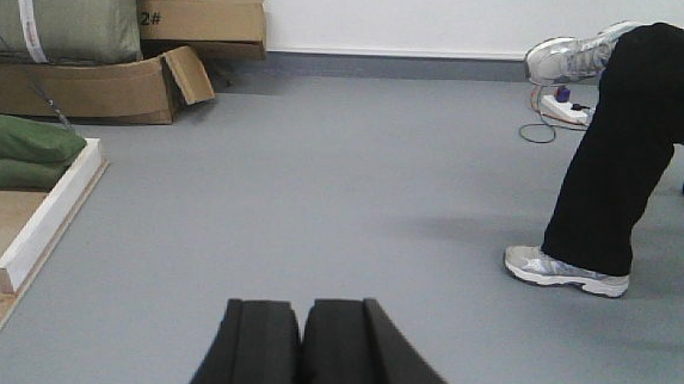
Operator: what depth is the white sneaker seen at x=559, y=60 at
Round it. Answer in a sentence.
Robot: Measured from the camera, the white sneaker seen at x=559, y=60 is 134 centimeters away.
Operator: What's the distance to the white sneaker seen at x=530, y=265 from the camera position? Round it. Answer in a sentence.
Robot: The white sneaker seen at x=530, y=265 has a depth from the camera of 150 centimeters.
